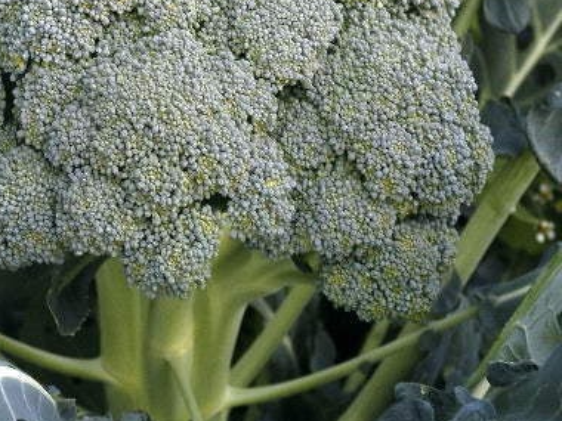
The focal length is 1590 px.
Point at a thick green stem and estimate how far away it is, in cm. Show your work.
Location: (345, 365)
Edges: (229, 406), (475, 315)
Size in pixels = √((475 - 229)² + (406 - 315)²) = 262 px
Actual size ≈ 7.3 cm
Distance from the camera = focal length × actual size / size in pixels = 1590 × 7.3 / 262 = 44.3 cm
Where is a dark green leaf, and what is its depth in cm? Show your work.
Location: (73, 293)
Edges: (61, 334), (82, 257)
Size in pixels = √((82 - 61)² + (334 - 257)²) = 80 px
Actual size ≈ 2.1 cm
Distance from the camera = focal length × actual size / size in pixels = 1590 × 2.1 / 80 = 41.7 cm
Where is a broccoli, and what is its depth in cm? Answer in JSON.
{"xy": [175, 37], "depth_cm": 39.9}
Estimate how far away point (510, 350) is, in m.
0.406
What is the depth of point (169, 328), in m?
0.429
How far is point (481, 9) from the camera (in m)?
0.466
